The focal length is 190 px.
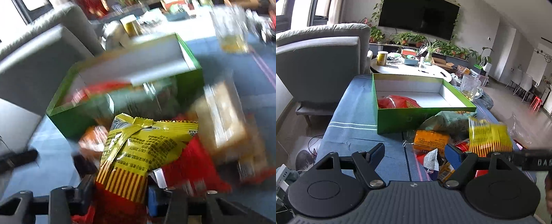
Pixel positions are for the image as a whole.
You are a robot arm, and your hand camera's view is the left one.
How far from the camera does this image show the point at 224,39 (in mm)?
388

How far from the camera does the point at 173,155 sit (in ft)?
0.396

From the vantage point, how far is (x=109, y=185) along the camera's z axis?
10.9cm

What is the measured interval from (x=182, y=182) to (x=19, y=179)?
1.064 feet

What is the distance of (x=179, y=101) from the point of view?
308 mm

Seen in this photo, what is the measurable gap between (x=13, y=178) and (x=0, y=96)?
696mm

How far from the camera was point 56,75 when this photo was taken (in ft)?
2.507

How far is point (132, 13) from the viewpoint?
7.493 ft

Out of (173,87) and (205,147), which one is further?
(173,87)

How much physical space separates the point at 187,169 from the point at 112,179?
86mm

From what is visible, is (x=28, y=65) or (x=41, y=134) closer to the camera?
(x=41, y=134)

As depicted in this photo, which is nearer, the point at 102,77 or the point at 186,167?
the point at 186,167

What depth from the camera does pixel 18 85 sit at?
766mm

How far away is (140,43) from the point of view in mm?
452

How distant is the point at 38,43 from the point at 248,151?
2.378 ft

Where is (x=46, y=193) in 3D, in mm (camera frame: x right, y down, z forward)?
(-147, 131, 265)

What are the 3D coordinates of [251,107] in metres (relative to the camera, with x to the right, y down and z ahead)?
(0.178, -0.011, 0.262)
